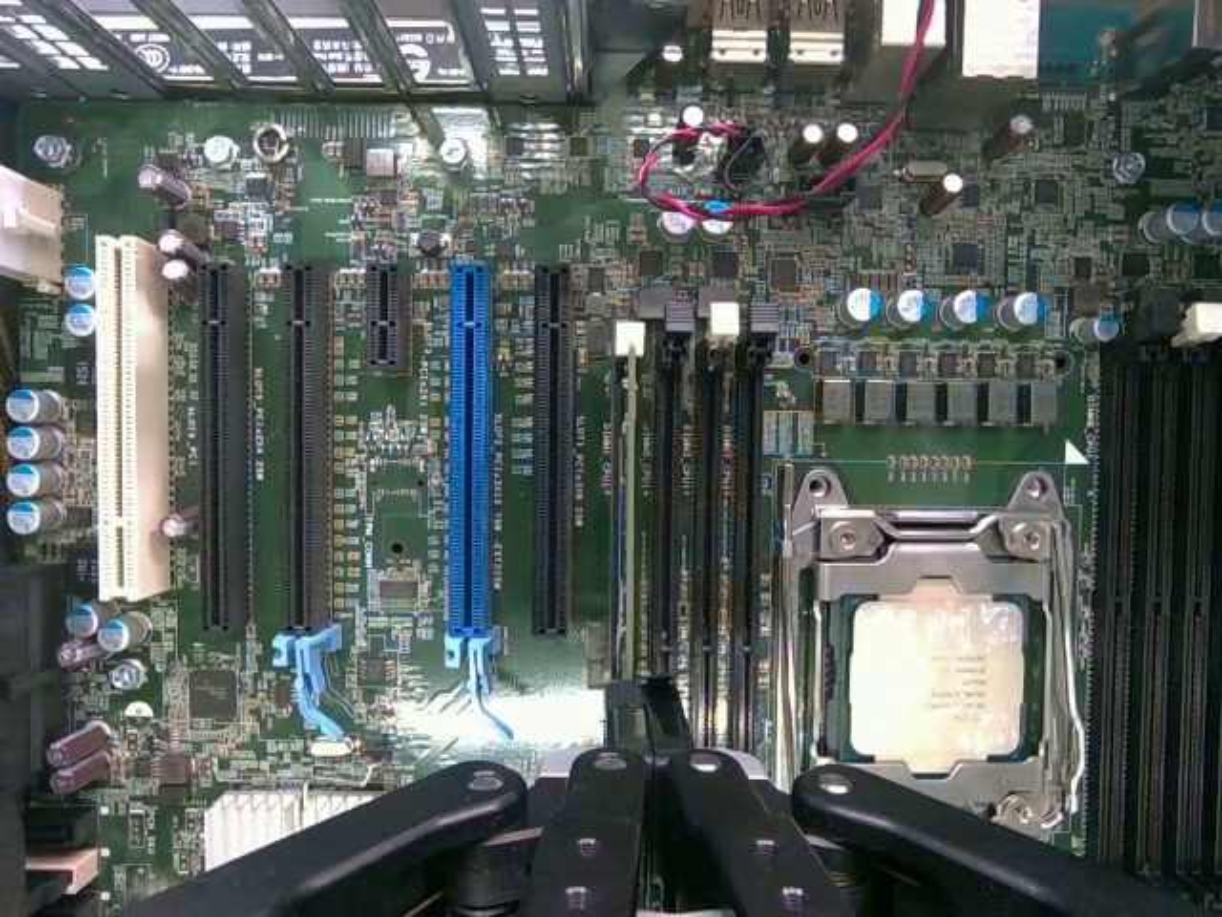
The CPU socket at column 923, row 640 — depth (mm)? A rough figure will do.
Close to 186 mm.

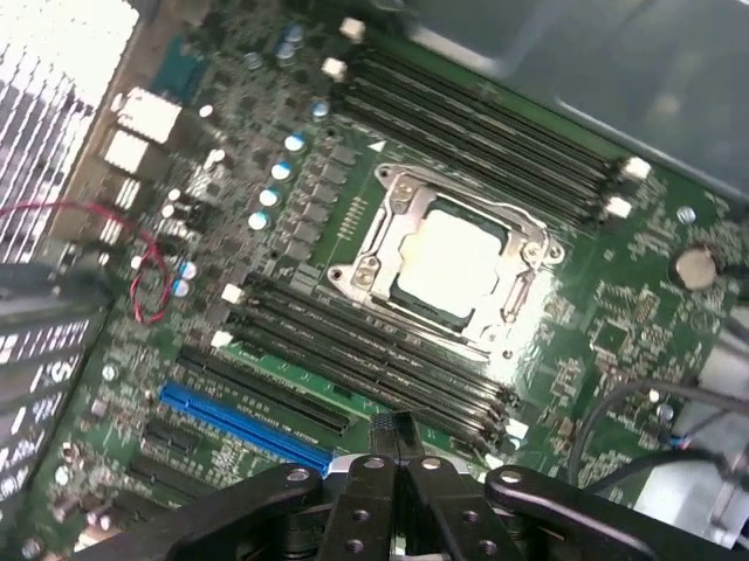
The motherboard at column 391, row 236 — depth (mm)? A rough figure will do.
Close to 224 mm.

